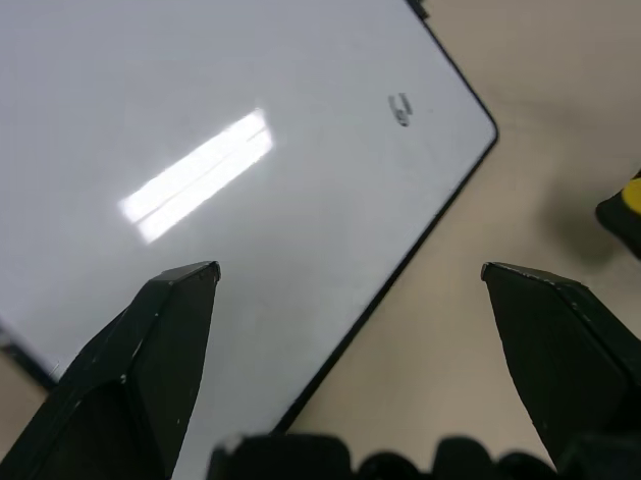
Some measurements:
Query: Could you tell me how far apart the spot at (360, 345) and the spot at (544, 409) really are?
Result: Close to 3.9 in.
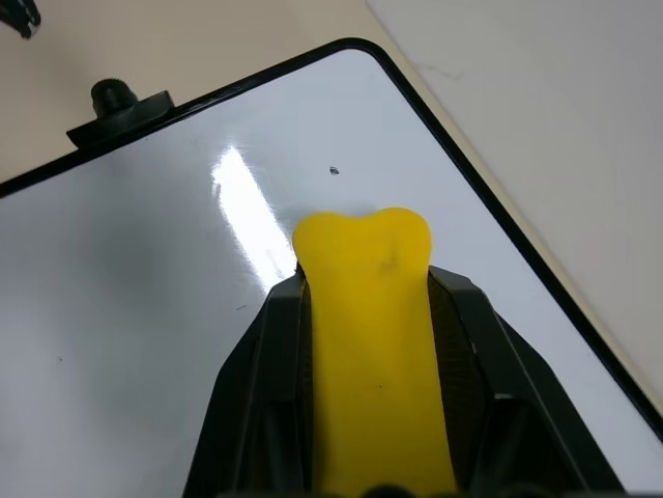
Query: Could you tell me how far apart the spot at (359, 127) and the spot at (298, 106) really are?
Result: Close to 0.8 in.
